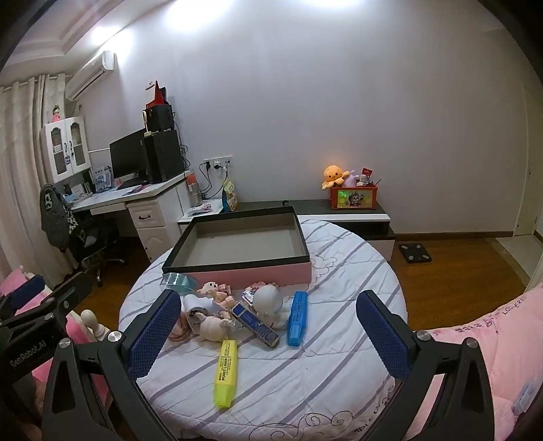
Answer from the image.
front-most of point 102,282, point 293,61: Point 293,61.
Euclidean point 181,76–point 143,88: 0.42 m.
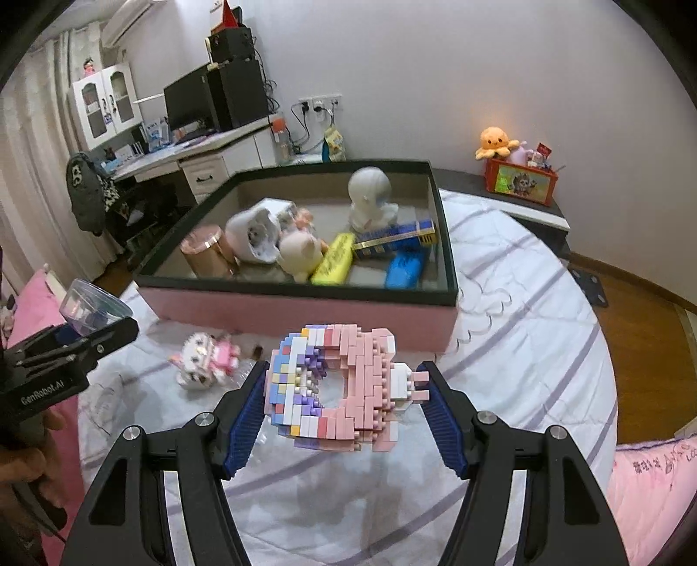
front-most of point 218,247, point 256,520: Point 256,520.
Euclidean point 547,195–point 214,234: 1.26 m.
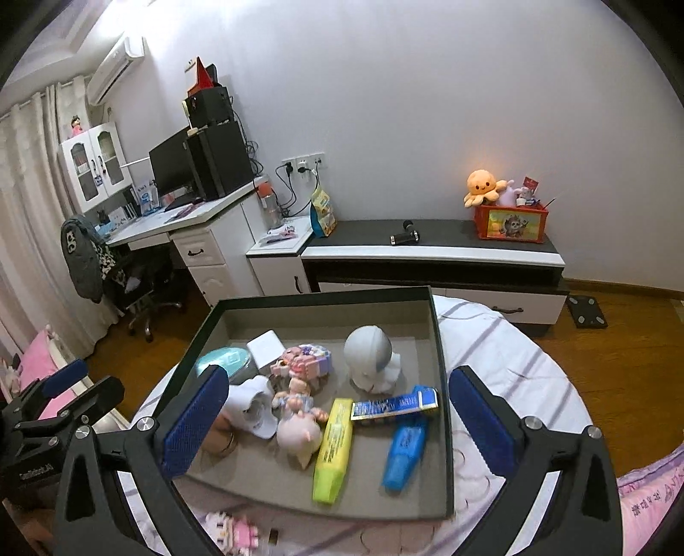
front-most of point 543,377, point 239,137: Point 543,377.
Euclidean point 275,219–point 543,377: 1.40 m.
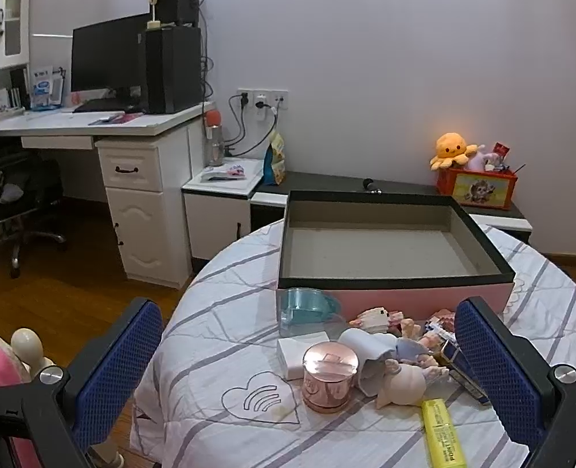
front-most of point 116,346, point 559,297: Point 116,346.
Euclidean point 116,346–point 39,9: 2.59 m.
